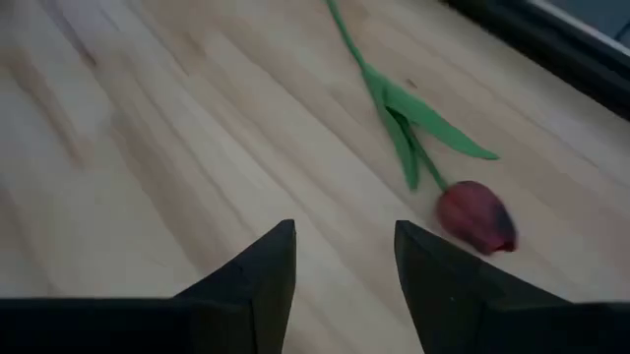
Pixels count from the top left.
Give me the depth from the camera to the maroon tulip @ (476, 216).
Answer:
The distance between the lens and the maroon tulip @ (476, 216) is 18.0 centimeters.
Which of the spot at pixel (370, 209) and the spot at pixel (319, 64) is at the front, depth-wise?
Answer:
Looking at the spot at pixel (370, 209) and the spot at pixel (319, 64), the camera sits closer to the spot at pixel (370, 209).
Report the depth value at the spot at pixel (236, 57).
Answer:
Seen from the camera, the spot at pixel (236, 57) lies at a depth of 27.6 centimeters.
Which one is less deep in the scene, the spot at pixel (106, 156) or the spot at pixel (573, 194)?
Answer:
Out of the spot at pixel (106, 156) and the spot at pixel (573, 194), closest to the camera is the spot at pixel (573, 194).
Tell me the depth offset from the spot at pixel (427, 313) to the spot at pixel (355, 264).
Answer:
The distance from the camera to the spot at pixel (355, 264) exceeds that to the spot at pixel (427, 313) by 13.2 centimeters.
